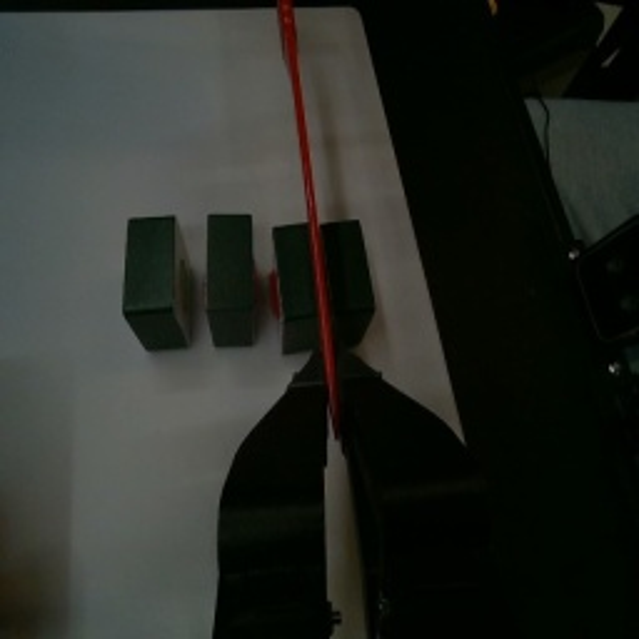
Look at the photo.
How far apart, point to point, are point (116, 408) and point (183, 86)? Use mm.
Roughly 139 mm.
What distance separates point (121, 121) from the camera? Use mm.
Roughly 207 mm.
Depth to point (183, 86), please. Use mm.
Roughly 217 mm.
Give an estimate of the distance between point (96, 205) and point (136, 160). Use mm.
Roughly 27 mm.
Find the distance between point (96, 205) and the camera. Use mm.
Roughly 193 mm.
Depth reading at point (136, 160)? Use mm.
Roughly 202 mm.
